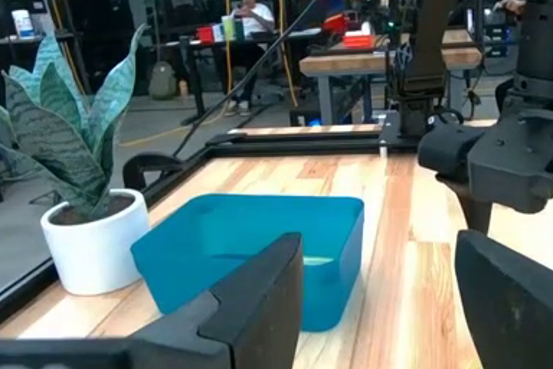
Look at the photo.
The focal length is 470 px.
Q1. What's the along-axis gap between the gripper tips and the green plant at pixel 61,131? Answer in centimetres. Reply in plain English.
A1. The along-axis distance from the fingertips to the green plant at pixel 61,131 works out to 28.0 cm.

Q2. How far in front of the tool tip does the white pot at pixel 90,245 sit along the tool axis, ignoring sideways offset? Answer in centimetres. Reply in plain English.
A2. The fingertips would draw even with the white pot at pixel 90,245 after a forward move of 28.9 cm.

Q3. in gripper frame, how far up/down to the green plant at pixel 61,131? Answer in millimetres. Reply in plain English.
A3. The TCP, moving up or down in the tool frame to center on the green plant at pixel 61,131, needs to go 46 mm down.

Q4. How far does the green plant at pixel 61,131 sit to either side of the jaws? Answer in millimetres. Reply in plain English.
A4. The side offset from the fingertips to the green plant at pixel 61,131 works out to 247 mm left.

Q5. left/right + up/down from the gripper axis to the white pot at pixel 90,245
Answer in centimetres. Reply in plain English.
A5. To line the gripper up with the white pot at pixel 90,245 in its own frame, it should move 24.8 cm left and 15.9 cm down.

